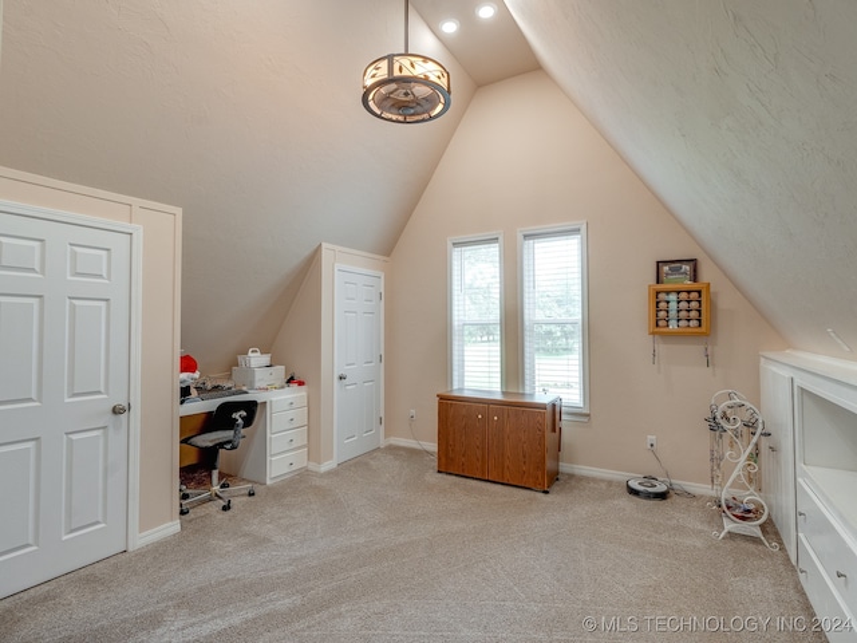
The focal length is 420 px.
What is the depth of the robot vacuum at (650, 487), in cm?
349.2
